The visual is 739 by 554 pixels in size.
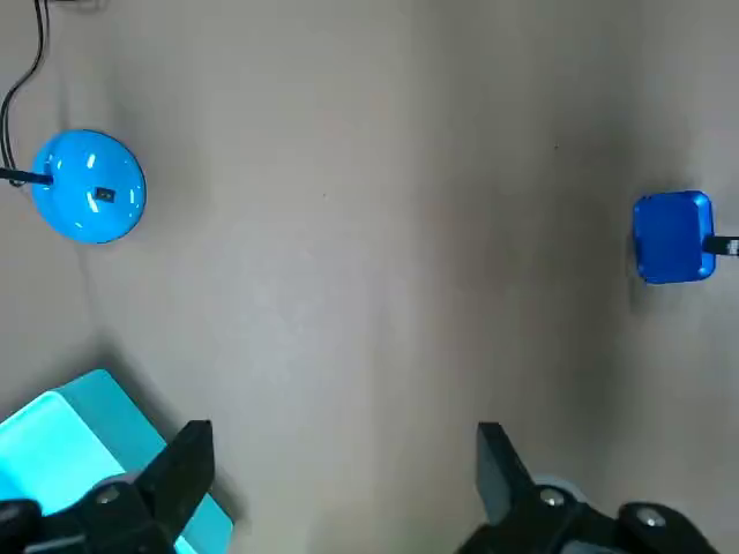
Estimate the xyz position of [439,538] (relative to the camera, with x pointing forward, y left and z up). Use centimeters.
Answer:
(66.3, -10.1, -38.0)

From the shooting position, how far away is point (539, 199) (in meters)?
0.577

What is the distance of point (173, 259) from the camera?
588 millimetres

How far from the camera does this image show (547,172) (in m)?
0.571

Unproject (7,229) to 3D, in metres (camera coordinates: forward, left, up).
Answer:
(0.579, 0.475, 0.071)

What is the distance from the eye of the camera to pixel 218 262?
0.589 metres

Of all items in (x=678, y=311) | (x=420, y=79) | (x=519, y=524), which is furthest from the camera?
(x=678, y=311)

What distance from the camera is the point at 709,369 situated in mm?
618

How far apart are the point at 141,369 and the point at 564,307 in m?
0.584

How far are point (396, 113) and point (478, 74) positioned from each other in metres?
0.111

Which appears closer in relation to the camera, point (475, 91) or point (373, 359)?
point (475, 91)

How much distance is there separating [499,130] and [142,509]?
56.7 centimetres

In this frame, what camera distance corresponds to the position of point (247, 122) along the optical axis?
559 millimetres

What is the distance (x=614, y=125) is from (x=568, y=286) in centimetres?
21.2

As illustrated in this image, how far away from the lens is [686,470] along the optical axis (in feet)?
2.113

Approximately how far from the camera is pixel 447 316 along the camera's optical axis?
0.604m

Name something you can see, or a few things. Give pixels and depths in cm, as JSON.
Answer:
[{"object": "turquoise box", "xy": [71, 450], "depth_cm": 62.8}]

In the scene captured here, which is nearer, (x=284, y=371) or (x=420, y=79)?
(x=420, y=79)
